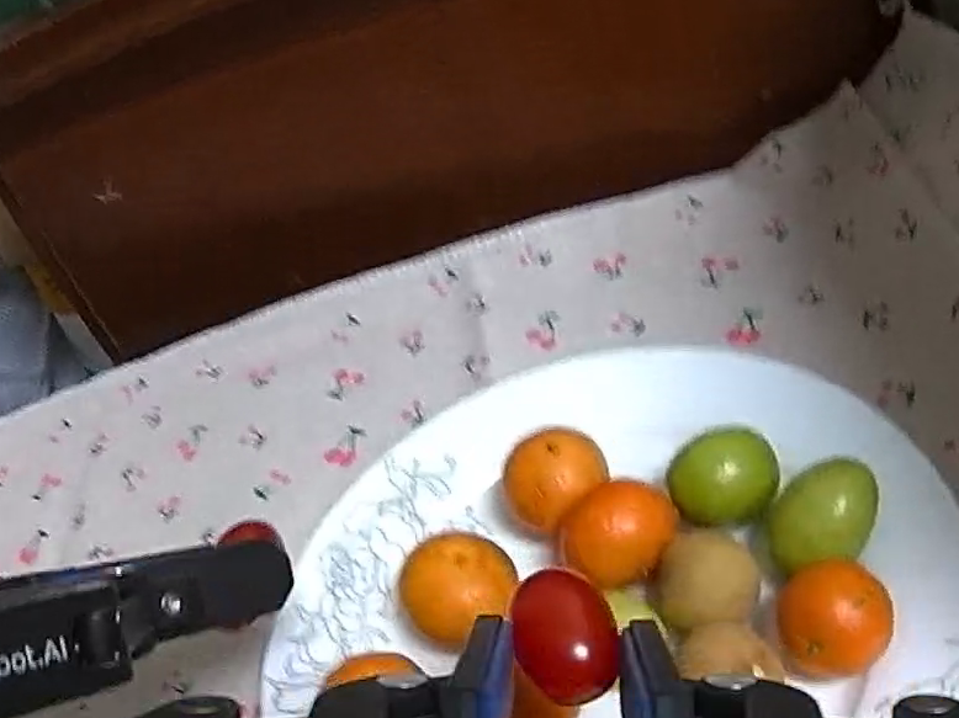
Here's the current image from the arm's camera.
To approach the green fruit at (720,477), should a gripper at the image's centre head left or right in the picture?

Right

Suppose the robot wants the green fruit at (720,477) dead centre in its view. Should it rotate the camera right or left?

Right

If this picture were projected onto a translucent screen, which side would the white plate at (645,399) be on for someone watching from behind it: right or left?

Left

